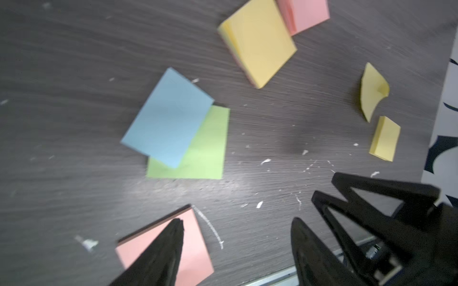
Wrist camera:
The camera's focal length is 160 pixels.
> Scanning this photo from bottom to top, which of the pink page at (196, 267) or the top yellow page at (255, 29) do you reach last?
the top yellow page
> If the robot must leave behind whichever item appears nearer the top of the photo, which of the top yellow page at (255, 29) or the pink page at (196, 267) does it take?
the pink page
